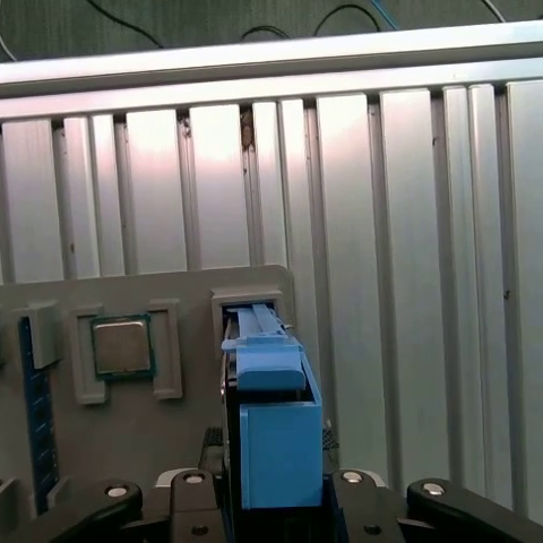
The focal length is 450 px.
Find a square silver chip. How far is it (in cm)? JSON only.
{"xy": [122, 345], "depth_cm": 26.7}
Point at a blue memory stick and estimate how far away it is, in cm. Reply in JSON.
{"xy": [32, 412], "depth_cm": 25.8}
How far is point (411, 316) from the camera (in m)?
0.287
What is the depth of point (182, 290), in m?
0.277
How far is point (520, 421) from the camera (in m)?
0.288
